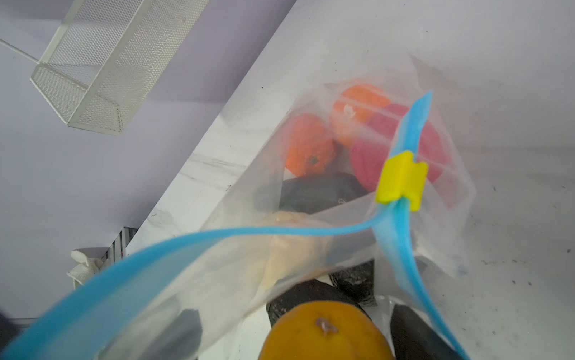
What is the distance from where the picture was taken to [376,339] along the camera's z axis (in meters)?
0.08

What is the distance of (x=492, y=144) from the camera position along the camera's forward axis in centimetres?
18.3

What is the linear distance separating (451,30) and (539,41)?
7.2cm

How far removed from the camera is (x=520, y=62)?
0.19 meters

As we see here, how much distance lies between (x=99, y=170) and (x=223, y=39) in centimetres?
33.5

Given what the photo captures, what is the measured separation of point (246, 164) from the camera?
36.7 cm

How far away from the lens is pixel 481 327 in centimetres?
15.3

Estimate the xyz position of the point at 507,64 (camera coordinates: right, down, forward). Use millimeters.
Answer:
(183, -90, 196)

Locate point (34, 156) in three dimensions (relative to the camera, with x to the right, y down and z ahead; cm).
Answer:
(-42.5, -3.7, 41.6)

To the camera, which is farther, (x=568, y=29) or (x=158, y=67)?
(x=158, y=67)

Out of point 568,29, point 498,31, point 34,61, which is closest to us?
point 568,29

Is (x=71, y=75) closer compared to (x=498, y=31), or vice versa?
(x=498, y=31)

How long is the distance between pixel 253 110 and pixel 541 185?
13.92 inches

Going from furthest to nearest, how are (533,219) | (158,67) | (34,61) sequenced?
(34,61) → (158,67) → (533,219)

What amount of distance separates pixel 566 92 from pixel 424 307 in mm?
196

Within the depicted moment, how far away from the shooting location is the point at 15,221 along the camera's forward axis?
0.45 meters

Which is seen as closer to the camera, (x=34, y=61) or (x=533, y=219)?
(x=533, y=219)

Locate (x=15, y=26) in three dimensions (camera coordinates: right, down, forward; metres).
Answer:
(-0.354, -0.187, 0.323)

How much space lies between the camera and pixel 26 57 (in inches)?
13.65

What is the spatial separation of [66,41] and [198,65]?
181 mm

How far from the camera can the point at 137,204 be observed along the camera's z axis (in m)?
0.55

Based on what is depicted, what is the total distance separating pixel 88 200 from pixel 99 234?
8.9 centimetres

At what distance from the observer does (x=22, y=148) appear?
1.319 feet
